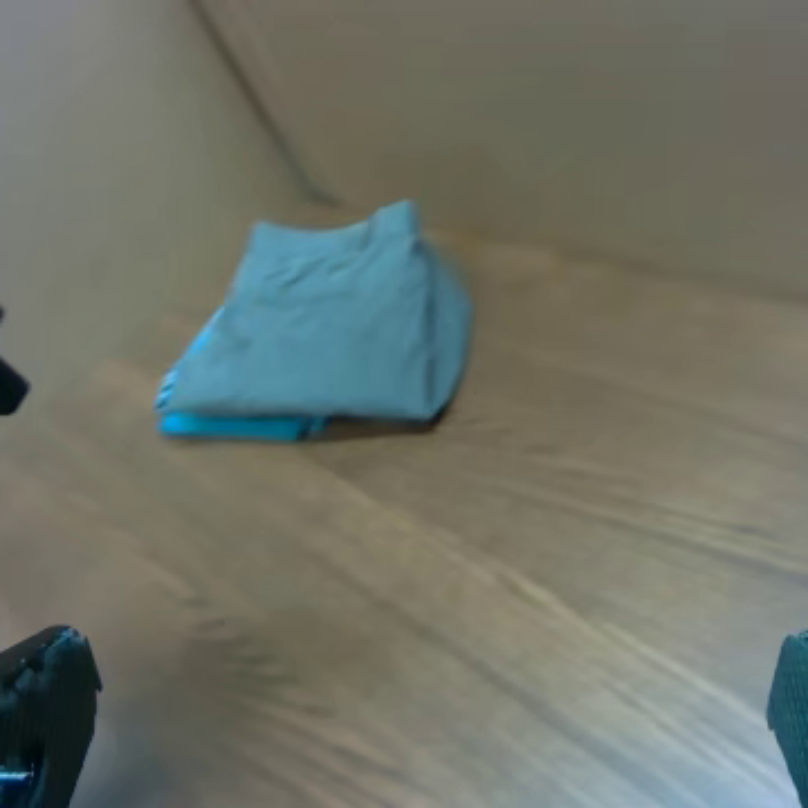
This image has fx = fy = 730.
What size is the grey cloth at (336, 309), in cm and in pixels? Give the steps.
Actual size ≈ 27.5 cm
Edges: (222, 308), (469, 311)
Size in the image = √((469 - 222)² + (311 - 308)²) = 247 px
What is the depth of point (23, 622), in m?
0.699
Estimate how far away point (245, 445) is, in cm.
77.9
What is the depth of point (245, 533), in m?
0.692
